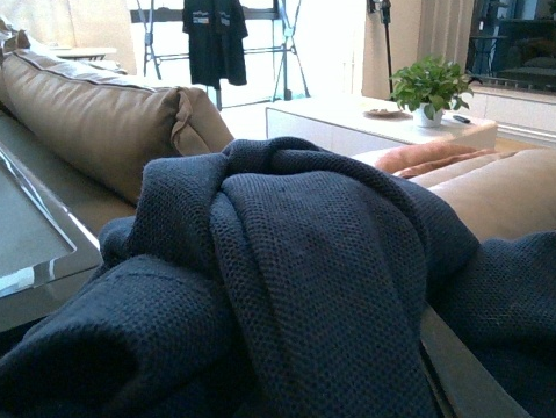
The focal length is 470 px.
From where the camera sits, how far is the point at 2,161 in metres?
0.479

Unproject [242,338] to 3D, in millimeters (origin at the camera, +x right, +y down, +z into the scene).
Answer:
(-5, 19, 69)

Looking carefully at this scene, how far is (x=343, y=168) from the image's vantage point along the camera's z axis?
88 millimetres

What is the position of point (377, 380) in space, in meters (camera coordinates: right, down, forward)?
(0.013, 0.023, 0.061)

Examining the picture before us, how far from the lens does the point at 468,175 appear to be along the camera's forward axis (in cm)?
79.7

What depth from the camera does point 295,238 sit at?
0.068m

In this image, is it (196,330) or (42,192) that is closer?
(196,330)

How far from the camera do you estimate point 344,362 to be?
0.060m

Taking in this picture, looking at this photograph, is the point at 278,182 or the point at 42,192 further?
the point at 42,192

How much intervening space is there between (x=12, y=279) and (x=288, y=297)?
0.251m

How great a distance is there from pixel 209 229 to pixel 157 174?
0.051 feet

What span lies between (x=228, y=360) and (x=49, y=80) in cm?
99.7

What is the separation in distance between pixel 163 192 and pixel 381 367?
44mm

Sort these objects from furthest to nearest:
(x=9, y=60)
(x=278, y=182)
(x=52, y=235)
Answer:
(x=9, y=60) → (x=52, y=235) → (x=278, y=182)

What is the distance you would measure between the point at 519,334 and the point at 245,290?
0.192ft

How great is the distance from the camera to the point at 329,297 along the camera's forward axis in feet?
0.208

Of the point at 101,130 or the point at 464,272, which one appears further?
the point at 101,130

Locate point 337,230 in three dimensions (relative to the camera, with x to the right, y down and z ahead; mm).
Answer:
(9, 3, 71)

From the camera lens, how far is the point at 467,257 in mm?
100

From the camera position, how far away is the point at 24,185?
16.25 inches

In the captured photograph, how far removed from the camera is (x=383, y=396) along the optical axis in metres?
0.060

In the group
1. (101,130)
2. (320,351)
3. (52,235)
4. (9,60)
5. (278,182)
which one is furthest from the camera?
(9,60)

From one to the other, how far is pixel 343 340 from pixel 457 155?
118.0 cm
